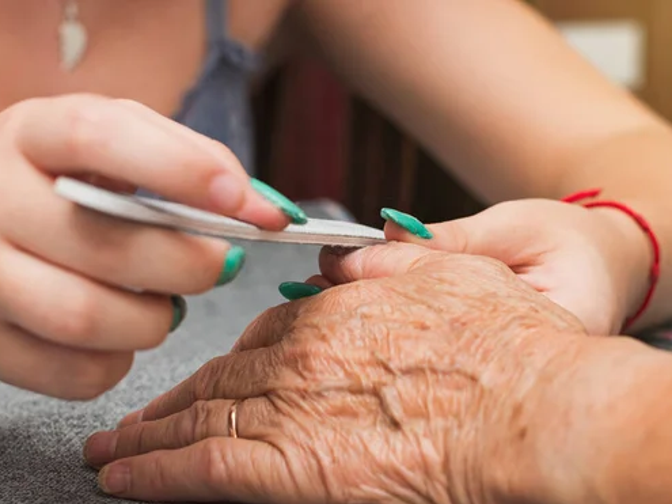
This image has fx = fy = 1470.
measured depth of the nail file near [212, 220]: 21.3 inches
